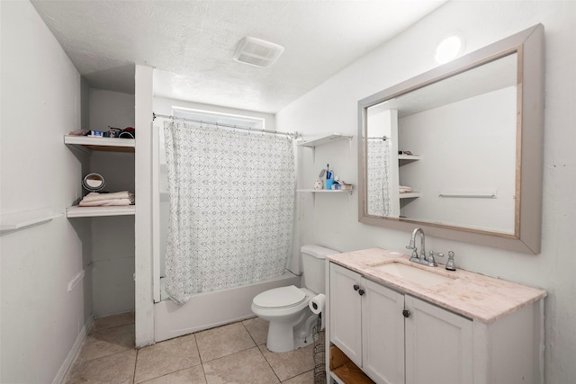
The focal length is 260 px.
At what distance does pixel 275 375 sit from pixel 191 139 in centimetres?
202

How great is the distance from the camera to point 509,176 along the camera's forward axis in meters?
1.20

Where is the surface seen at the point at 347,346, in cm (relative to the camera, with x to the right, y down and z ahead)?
(35, 91, 152)

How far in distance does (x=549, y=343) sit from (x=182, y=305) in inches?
95.3

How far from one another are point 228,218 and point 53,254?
1278 millimetres

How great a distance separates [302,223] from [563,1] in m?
2.37

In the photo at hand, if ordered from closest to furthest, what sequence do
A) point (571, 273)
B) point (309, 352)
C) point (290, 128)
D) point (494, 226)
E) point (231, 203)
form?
point (571, 273)
point (494, 226)
point (309, 352)
point (231, 203)
point (290, 128)

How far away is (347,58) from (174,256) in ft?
7.30

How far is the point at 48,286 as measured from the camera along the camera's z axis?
1.59m

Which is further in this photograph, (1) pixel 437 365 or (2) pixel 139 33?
(2) pixel 139 33

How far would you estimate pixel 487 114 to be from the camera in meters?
1.29

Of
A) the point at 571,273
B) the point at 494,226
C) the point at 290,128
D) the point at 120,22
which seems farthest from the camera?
the point at 290,128

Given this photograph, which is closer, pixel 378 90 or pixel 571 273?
pixel 571 273

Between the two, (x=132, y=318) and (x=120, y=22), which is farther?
(x=132, y=318)

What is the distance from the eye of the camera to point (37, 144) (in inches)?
58.7

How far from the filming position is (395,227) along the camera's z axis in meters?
1.76

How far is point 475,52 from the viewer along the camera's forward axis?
131cm

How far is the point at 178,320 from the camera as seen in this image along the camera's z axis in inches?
90.7

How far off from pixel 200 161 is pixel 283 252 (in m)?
1.31

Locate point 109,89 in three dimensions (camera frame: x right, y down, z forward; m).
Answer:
(-1.86, -1.07, 2.68)

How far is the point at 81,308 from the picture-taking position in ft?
7.40

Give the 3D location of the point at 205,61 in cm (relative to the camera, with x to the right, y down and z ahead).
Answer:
(-67, -105, 209)

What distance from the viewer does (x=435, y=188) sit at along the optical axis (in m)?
1.54
